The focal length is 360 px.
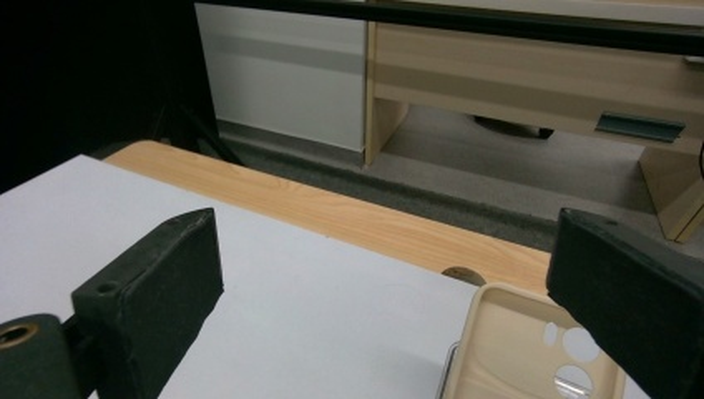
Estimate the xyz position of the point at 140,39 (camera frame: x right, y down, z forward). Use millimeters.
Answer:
(-763, -585, 1298)

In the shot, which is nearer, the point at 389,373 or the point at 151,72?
the point at 389,373

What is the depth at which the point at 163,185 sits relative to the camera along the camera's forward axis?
466 millimetres

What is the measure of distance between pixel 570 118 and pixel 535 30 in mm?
497

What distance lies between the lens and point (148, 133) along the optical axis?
1.463 meters

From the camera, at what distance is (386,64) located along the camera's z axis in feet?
4.383

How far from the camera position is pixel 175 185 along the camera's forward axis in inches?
19.80

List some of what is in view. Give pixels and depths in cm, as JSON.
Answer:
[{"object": "wooden desk", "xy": [532, 75], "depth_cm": 115.0}, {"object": "white cabinet", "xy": [283, 75], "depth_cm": 153.0}]

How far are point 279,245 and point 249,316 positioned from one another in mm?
88

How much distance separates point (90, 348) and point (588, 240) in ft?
0.322

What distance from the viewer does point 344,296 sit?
13.07 inches

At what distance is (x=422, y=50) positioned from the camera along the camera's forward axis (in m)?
1.248

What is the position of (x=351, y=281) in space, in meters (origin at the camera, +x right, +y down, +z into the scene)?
(0.001, 0.078, 0.346)

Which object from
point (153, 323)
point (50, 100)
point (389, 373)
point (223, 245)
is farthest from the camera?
point (50, 100)

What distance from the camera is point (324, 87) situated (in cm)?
147.7

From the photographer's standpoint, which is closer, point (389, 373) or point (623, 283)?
point (623, 283)

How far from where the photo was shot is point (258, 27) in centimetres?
144.3

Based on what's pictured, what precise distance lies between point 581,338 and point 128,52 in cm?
155.0
